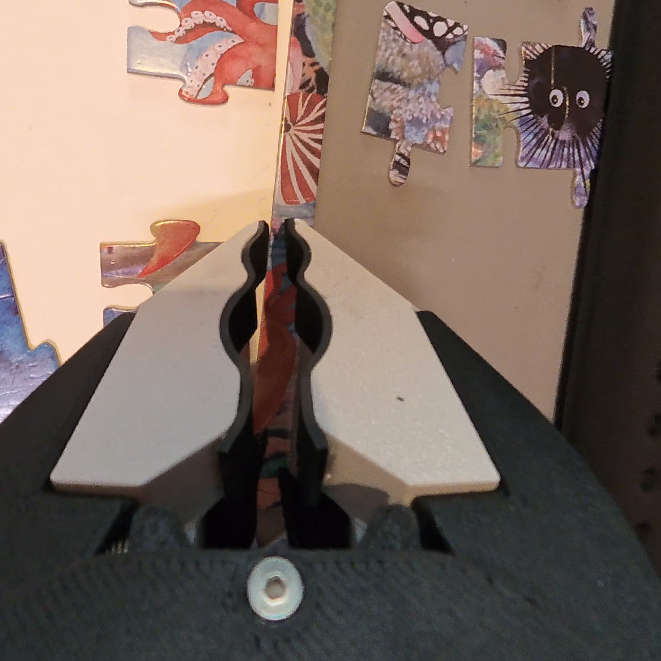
The spot at (x=612, y=200) — depth?
[A] 12.5 inches
[B] 7.3 inches
[C] 4.3 inches
B
What's the range from the camera to the puzzle tray @ (x=18, y=94)?
[A] 2.4 inches
[B] 4.6 inches
[C] 16.6 inches
[D] 8.7 inches
B
Looking at this photo, what's the depth of the spot at (x=21, y=502)?
[A] 2.4 inches
[B] 5.9 inches
[C] 3.8 inches
A
In terms of distance from the camera, does the spot at (x=258, y=227) exceed the spot at (x=464, y=276)?
[A] No
[B] Yes
A
At what distance from the camera does the spot at (x=110, y=193) appear?
[A] 5.1 inches
[B] 10.5 inches
A
between the spot at (x=66, y=332) and the spot at (x=555, y=104) which is further from camera
[A] the spot at (x=66, y=332)
[B] the spot at (x=555, y=104)
B
